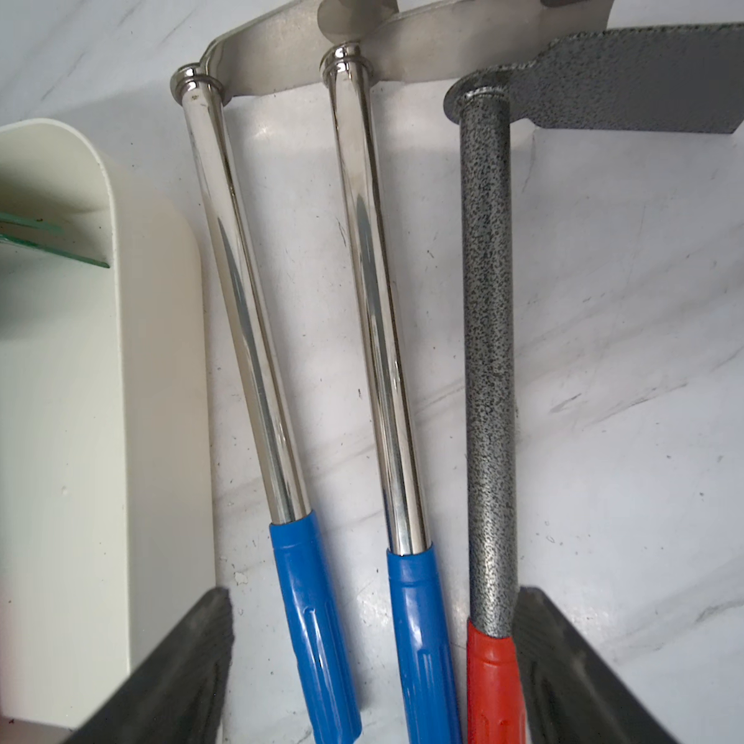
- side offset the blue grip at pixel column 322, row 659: 0.028 meters to the left
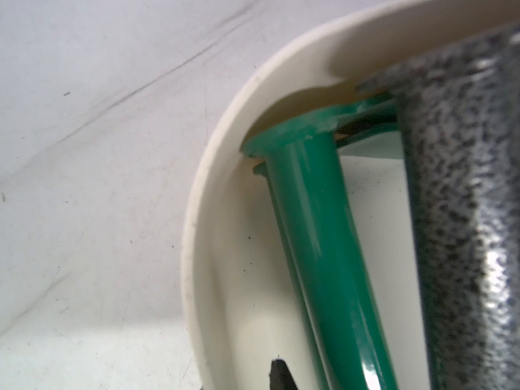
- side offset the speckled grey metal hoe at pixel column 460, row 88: 0.045 meters to the right
